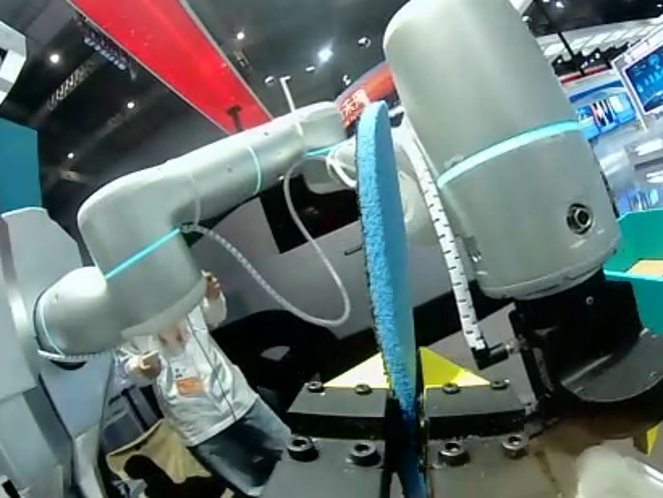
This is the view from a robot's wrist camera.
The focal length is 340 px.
1. Along the viewing direction, how far away is pixel (594, 198) in metres?
0.13
2. Please report the distance between the lens and pixel (558, 193). Measure in metres.
0.13
3. From this vantage point, how far off is pixel (219, 262) in metres?
2.81
4. Tell me the distance from the camera to pixel (233, 63). Measure in metres.
5.82
5. depth of pixel (582, 105)
Measure in metres.
5.34
6. Where along the depth axis is pixel (620, 91), counting from the camera in metres?
4.72
7. Find the depth of pixel (330, 341). Measure in metres.
2.71
